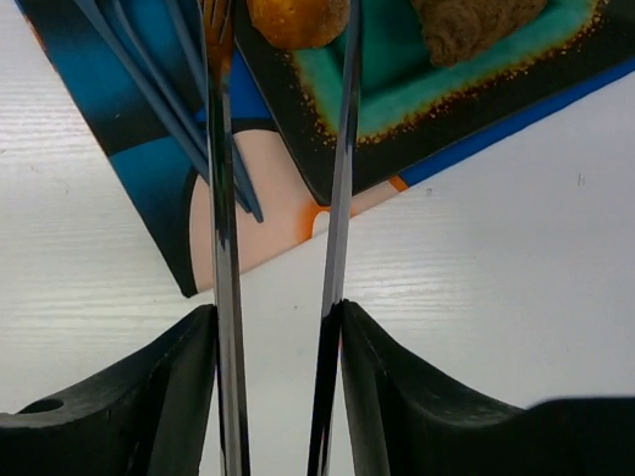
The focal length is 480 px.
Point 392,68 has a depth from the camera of 26 centimeters.
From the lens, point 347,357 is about 14 centimeters away.
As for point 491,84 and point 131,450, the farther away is point 491,84.
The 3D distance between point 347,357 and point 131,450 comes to 8 centimeters.
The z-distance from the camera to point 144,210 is 27 centimeters.
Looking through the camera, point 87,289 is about 28 centimeters away.
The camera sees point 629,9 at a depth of 26 centimeters.
